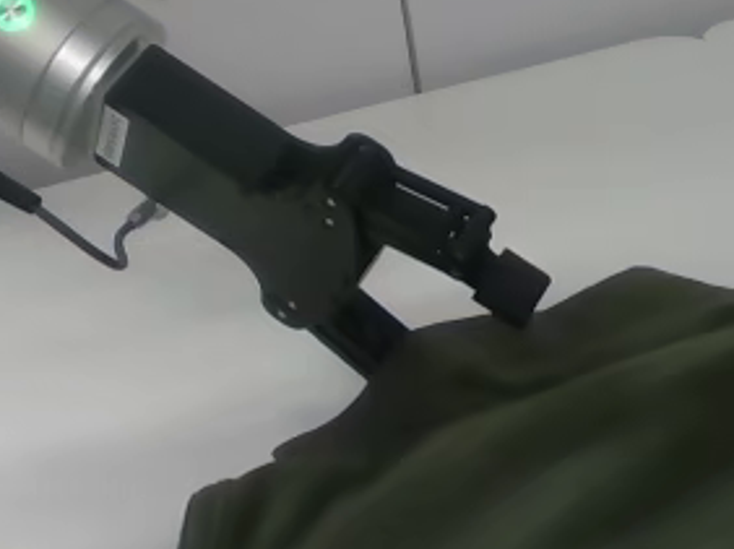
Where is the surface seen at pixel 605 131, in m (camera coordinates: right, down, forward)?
(0.117, -0.070, 0.767)

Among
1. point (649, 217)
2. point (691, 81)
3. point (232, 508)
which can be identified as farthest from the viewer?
point (691, 81)

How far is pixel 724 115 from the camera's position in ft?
2.480

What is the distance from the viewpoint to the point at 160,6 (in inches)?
33.82

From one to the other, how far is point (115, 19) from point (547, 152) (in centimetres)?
30.0

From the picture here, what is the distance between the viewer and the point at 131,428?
58.0cm

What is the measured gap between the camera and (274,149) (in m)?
0.504

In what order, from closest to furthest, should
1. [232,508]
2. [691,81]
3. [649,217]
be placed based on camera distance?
[232,508] → [649,217] → [691,81]

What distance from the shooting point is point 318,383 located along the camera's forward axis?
0.582m

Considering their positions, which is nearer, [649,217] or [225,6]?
[649,217]

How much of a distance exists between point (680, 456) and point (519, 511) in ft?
0.173

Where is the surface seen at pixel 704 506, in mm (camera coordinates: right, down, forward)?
(97, 67, 448)

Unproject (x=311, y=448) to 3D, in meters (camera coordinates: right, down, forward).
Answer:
(-0.018, 0.055, 0.502)

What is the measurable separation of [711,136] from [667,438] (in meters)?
0.290

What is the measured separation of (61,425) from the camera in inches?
23.24

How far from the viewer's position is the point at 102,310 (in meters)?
0.678

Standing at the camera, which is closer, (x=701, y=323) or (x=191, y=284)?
(x=701, y=323)

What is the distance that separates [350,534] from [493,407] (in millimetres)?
69

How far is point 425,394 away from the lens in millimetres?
525

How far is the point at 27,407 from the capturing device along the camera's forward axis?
611mm

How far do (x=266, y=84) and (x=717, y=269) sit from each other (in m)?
0.360

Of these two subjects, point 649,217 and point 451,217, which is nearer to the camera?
point 451,217

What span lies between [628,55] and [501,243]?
24.7cm
